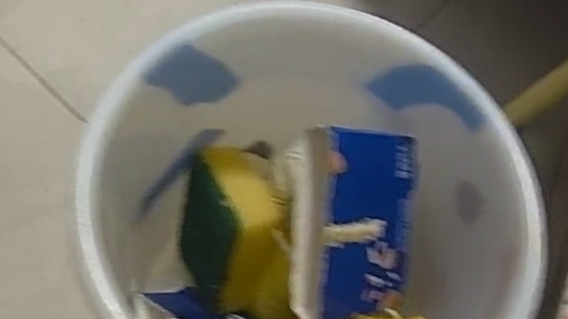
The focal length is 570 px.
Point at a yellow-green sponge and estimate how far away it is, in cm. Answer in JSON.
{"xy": [230, 214], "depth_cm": 28.6}
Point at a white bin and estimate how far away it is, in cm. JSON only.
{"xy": [276, 69], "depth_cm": 27.0}
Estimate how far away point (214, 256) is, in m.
0.31
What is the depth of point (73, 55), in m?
0.60
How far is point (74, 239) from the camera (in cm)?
18.3
